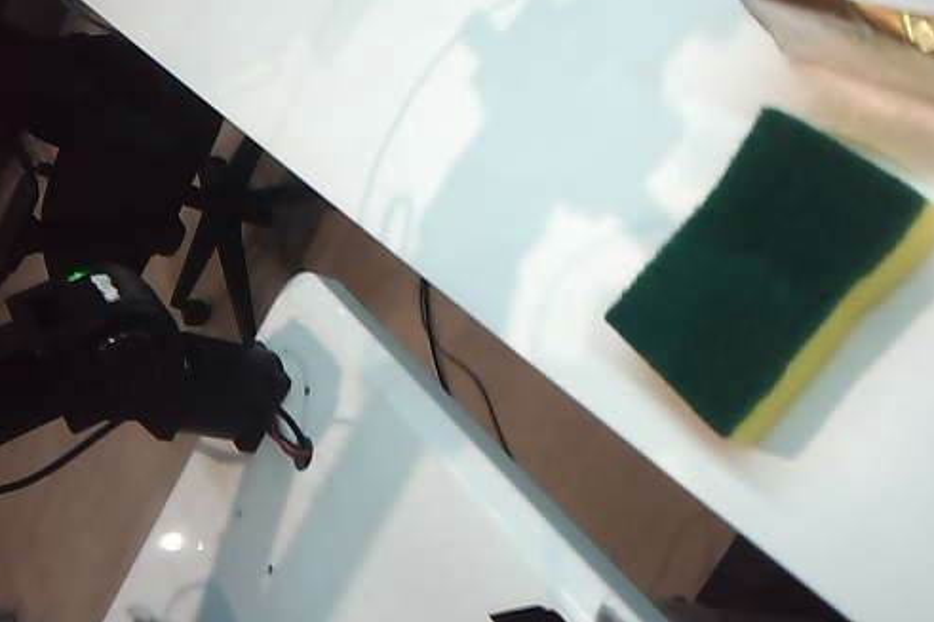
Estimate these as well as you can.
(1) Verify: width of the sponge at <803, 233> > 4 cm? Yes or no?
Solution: yes
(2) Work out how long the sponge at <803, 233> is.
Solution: around 9.8 cm
